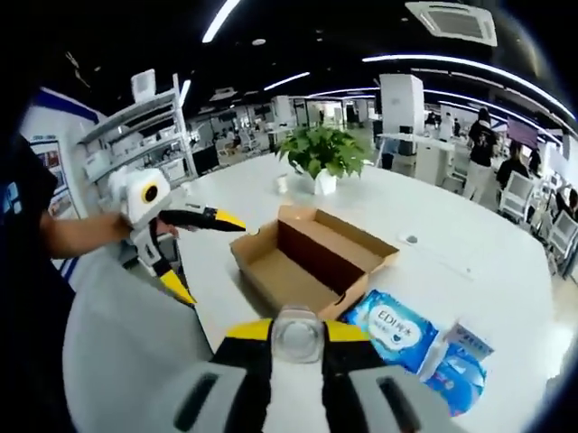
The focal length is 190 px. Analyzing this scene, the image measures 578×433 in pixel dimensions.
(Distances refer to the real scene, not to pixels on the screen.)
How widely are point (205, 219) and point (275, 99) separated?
21.647 ft

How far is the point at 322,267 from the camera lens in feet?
1.395

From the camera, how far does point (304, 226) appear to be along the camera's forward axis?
54.9 cm

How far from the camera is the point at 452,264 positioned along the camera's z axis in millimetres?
399

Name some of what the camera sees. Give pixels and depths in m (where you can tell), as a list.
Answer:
- open shoe box [302, 262]: 0.484 m
- white tabletop [470, 244]

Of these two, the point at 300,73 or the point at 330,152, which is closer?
the point at 330,152

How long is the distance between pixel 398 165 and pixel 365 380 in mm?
4709

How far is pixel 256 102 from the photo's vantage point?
528.6 centimetres

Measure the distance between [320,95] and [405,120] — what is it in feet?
9.795

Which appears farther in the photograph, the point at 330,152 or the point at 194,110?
the point at 194,110

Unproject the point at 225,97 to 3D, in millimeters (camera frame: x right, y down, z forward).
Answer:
(-2399, -4497, 4833)

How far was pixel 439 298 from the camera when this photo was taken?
332mm

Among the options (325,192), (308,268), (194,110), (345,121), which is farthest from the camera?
(345,121)

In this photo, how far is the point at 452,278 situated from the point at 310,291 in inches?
14.98

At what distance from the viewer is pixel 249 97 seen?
5.131m

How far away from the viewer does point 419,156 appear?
2.497 m

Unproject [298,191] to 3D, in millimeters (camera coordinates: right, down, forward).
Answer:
(6, -195, 895)

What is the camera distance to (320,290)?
411 millimetres
